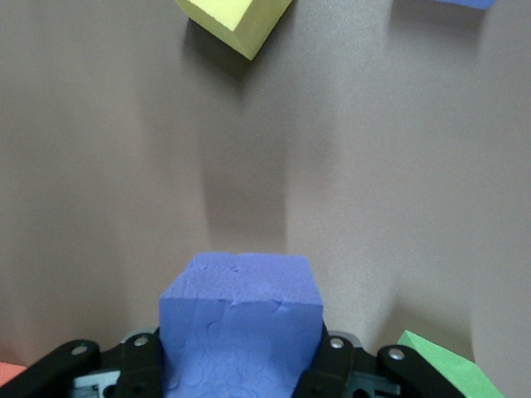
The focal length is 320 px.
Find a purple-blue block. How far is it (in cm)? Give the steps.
Location: (242, 314)
Edges: (160, 325), (321, 325)
Size in pixels = 321 - 160 = 161 px
True size: about 5.7 cm
Distance from the camera = focal length * true size / size in pixels = 320 * 5.7 / 161 = 11.3 cm
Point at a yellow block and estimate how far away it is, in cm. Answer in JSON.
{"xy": [242, 22], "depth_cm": 18.6}
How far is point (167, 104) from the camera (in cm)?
25.3
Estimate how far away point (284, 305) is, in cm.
11.1
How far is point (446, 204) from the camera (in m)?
0.236
